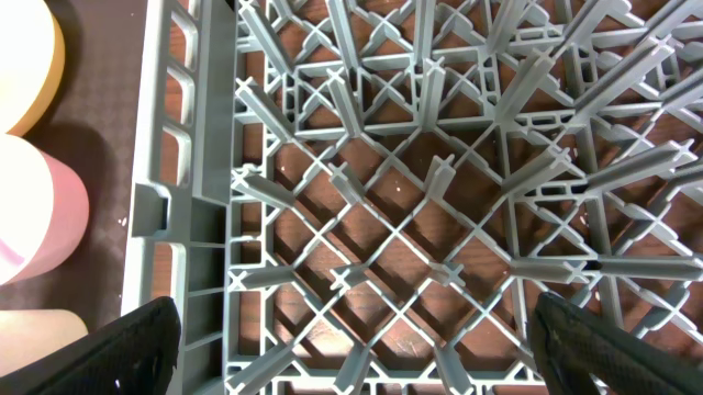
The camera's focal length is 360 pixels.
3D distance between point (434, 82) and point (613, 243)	16 cm
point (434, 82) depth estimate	19 cm
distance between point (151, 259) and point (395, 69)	21 cm
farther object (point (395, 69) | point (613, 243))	point (395, 69)
